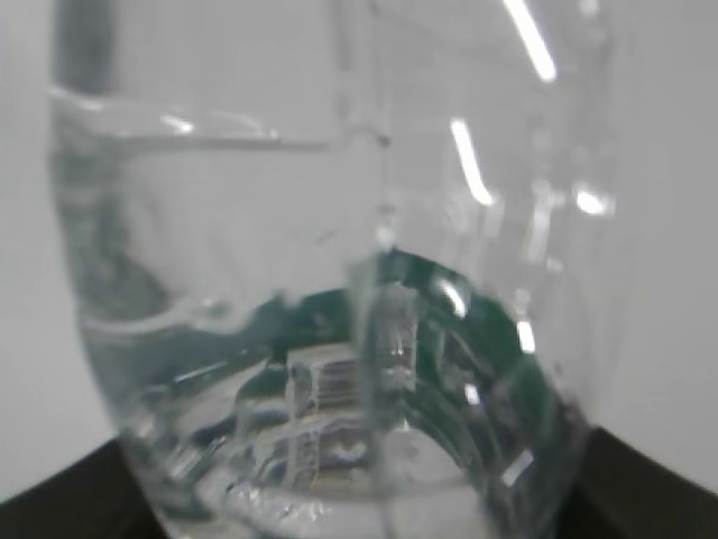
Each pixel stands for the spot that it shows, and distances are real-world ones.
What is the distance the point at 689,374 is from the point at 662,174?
0.325 feet

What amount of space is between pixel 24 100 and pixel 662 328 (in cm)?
34.4

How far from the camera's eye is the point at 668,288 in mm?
278

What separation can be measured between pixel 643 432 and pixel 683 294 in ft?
0.24

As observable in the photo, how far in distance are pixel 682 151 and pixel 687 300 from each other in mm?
73

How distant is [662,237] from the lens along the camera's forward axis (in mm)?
280

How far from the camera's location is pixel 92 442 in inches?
12.82

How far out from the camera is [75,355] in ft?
1.03

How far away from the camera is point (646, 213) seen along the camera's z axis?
28.6 centimetres

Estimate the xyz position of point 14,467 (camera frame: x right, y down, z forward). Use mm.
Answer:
(-164, 103, 261)

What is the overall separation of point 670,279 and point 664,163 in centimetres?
5.8

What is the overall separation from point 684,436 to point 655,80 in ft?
0.57

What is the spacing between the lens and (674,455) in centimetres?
26.9

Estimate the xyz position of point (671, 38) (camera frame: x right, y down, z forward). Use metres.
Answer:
(0.152, -0.103, 0.272)

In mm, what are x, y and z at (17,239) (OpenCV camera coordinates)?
(-170, -5, 274)

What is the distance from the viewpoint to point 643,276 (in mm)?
287

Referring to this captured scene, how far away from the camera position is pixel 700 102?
0.868 feet

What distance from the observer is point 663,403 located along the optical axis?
0.28 meters
